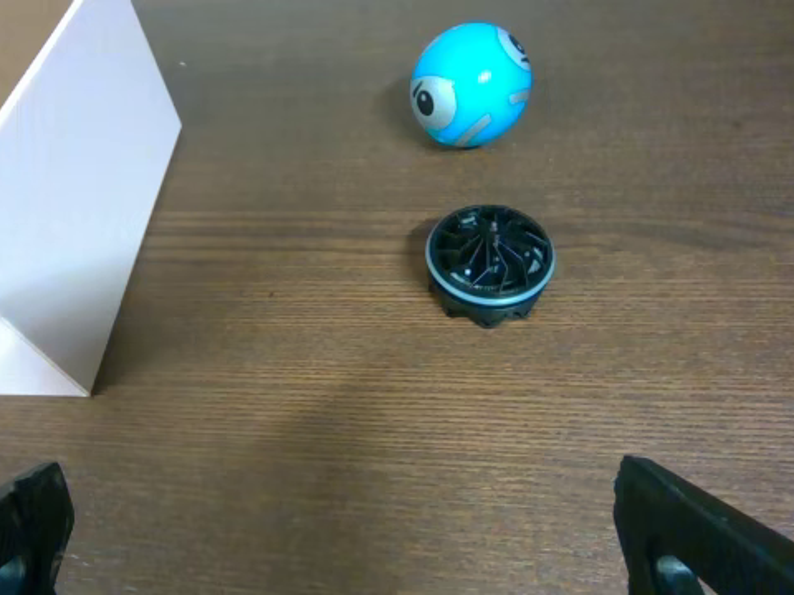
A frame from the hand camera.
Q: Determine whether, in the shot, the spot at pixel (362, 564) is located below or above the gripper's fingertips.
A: Below
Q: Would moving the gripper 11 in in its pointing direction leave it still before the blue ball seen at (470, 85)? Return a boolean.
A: False
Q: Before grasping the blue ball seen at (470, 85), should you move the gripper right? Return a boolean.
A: True
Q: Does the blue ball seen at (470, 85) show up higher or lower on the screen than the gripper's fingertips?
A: Higher
